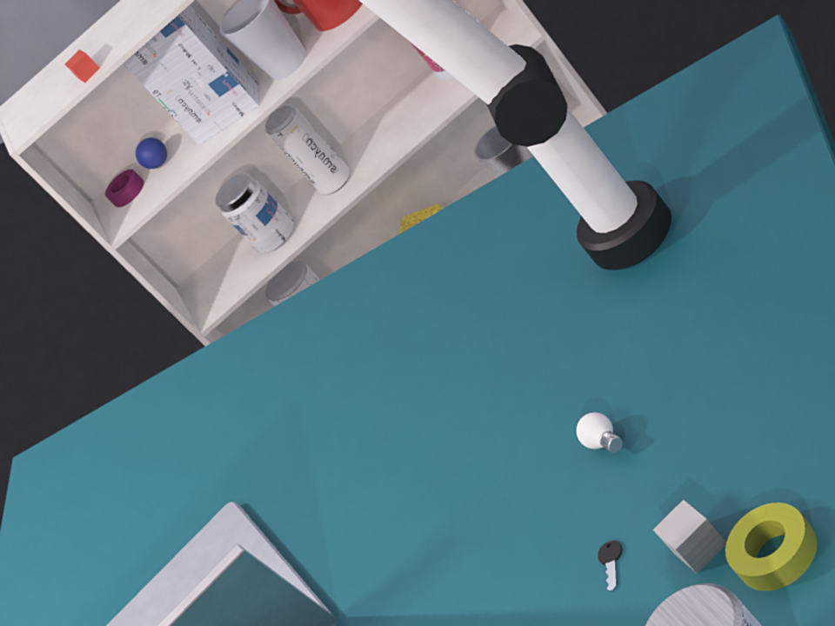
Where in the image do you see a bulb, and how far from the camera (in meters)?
(597,433), 1.511 meters

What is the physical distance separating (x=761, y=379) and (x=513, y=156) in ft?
4.049

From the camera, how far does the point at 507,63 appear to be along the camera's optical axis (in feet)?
5.088

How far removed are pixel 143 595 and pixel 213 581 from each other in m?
0.393

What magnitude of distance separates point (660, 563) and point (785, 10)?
1741 mm

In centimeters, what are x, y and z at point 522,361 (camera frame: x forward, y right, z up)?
(166.9, 9.2, -4.3)

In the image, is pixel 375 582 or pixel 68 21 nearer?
pixel 375 582

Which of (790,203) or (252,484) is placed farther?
(252,484)

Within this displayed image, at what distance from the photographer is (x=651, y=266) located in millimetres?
1648

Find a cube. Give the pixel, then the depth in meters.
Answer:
[690,536], 1.367 meters

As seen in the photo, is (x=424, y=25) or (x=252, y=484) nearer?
(x=424, y=25)

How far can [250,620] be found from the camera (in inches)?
57.64

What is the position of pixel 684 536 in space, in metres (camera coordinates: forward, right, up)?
(1.368, 0.193, -0.162)

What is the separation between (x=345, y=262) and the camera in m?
2.804

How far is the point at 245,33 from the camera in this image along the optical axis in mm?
2461

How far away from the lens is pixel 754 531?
135.5 cm

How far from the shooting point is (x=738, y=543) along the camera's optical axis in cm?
135.1

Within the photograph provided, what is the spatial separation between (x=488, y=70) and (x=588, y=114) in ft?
3.992

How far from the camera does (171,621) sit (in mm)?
1379
